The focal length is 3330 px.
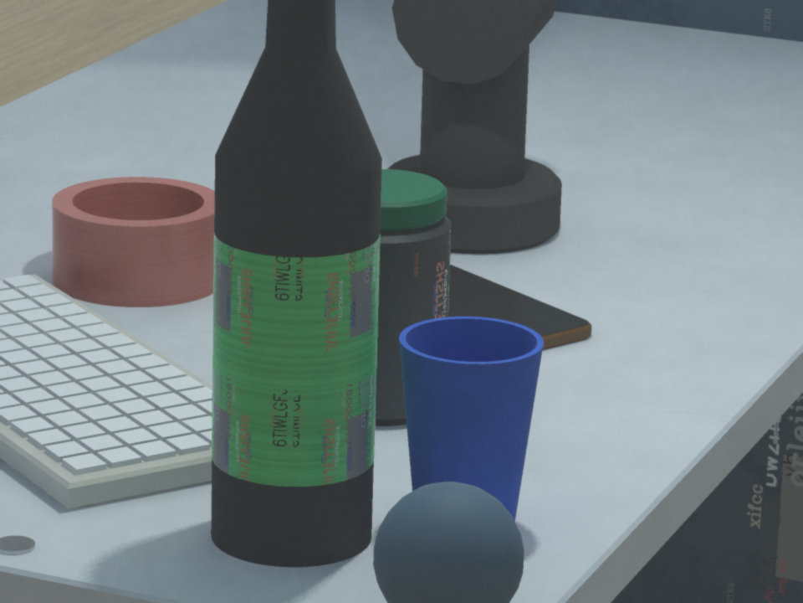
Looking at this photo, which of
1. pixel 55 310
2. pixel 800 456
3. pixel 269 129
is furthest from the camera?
pixel 800 456

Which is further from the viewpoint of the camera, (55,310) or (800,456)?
(800,456)

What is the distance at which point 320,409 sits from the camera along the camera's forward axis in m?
1.515

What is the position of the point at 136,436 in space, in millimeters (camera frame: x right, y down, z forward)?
(-131, 67, 1644)

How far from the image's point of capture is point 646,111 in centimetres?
232.0

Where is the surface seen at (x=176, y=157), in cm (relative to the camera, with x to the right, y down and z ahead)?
(-14.7, -9.4, 217.8)

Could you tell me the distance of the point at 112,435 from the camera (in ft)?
5.417

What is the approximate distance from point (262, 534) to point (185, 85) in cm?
86.5

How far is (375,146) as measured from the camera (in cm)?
150.9

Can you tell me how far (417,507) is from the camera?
144.8 centimetres

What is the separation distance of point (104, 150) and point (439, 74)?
30.9cm

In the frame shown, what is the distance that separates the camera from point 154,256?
1.878 m

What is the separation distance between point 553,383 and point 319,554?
28.3cm

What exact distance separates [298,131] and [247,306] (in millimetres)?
85

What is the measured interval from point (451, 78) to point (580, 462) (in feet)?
1.217

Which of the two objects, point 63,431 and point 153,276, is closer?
point 63,431

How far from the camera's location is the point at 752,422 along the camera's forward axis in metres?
1.773

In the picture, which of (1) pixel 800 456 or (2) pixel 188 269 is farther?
(1) pixel 800 456

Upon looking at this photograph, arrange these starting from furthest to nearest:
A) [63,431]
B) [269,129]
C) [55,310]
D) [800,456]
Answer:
[800,456] > [55,310] > [63,431] > [269,129]

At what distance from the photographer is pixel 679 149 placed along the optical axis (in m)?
2.231

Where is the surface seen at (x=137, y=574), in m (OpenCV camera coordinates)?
(-0.121, 0.125, 1.524)

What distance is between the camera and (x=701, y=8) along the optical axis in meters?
2.550

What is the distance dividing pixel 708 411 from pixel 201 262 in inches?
12.68
